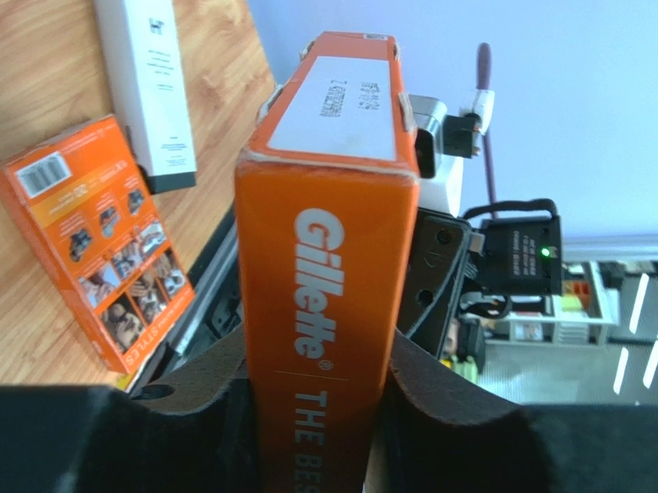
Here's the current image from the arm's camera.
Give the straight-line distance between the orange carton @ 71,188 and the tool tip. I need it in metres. 0.234
